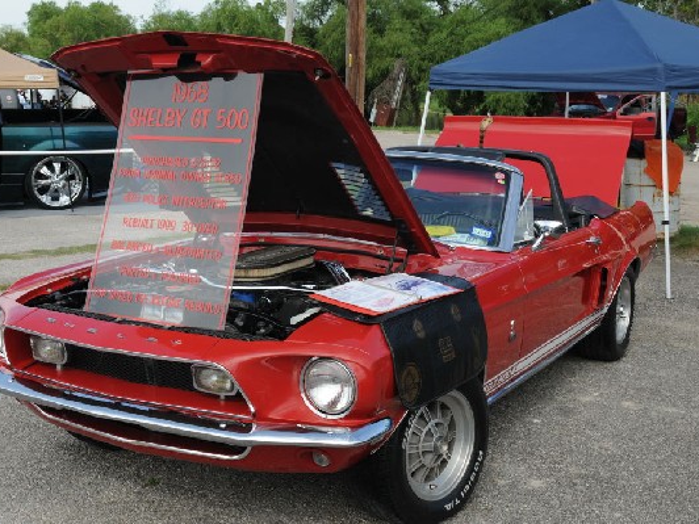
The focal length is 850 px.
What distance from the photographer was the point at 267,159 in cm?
411

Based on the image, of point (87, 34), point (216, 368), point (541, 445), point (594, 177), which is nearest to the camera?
point (216, 368)

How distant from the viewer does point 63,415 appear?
132 inches

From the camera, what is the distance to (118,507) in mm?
3470

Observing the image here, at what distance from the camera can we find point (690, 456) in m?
4.13

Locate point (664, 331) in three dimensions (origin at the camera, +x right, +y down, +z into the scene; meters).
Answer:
(2.41, 0.53, 6.53)

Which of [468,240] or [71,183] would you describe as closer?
[468,240]

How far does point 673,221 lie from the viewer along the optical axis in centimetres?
1047

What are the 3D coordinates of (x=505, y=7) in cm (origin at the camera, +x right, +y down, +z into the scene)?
(711, -1165, 3884)

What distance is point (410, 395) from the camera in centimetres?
301

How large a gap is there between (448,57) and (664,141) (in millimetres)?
36044

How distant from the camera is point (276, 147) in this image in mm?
3990

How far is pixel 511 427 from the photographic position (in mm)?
4416

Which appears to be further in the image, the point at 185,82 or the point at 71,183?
the point at 71,183

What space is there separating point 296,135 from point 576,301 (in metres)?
1.98

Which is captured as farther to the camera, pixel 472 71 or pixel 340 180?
pixel 472 71

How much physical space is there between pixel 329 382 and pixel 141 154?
144cm

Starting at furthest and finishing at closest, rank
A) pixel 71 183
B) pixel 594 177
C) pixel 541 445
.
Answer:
pixel 71 183 → pixel 594 177 → pixel 541 445

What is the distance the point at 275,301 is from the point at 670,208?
26.0 feet

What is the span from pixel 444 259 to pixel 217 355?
141 centimetres

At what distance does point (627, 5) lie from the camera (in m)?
9.83

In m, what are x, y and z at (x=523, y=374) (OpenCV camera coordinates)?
(0.86, 0.56, 4.18)

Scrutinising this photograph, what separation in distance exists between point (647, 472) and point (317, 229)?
1968 millimetres
